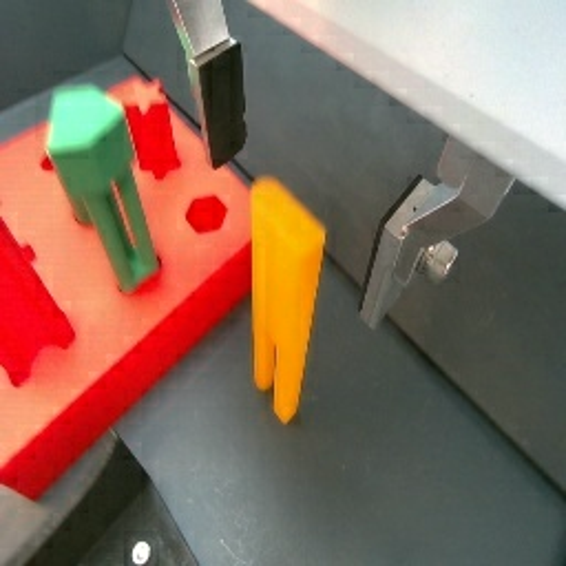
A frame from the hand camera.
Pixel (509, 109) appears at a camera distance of 0.06 meters.
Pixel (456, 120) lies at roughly 0.07 meters from the camera.
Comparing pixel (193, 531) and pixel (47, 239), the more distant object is pixel (47, 239).
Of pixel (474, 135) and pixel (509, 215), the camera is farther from pixel (509, 215).
